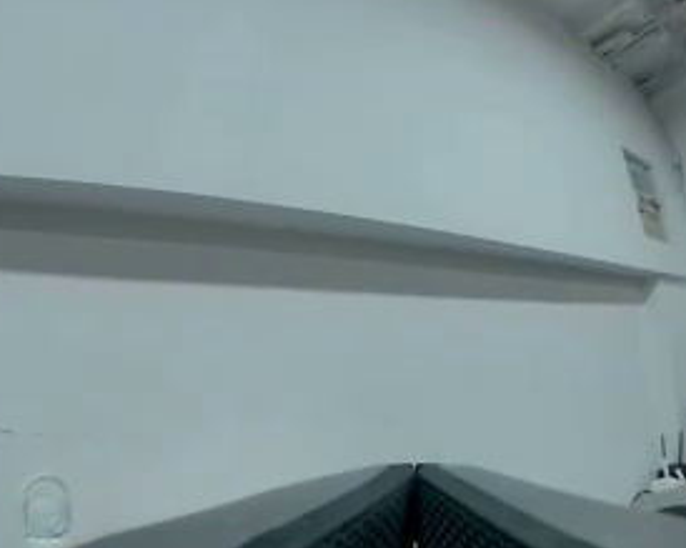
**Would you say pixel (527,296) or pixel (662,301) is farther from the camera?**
Pixel (662,301).

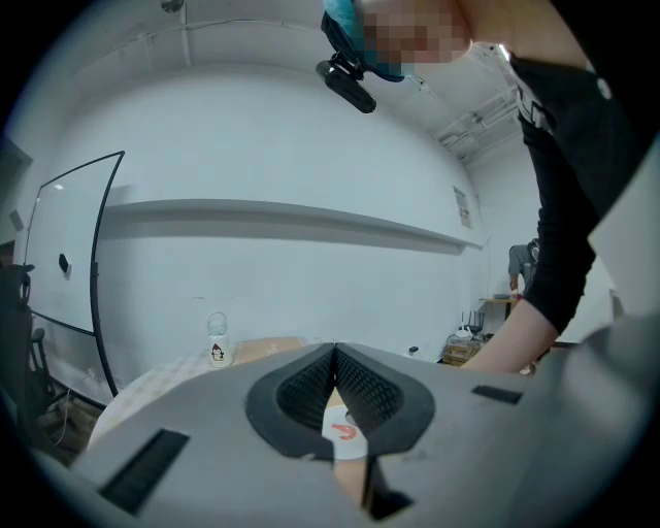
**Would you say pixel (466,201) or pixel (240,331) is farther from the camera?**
Pixel (466,201).

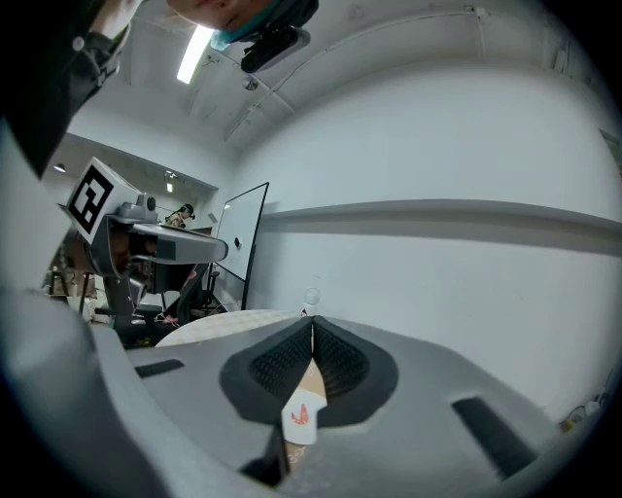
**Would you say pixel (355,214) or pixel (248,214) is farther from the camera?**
Pixel (248,214).

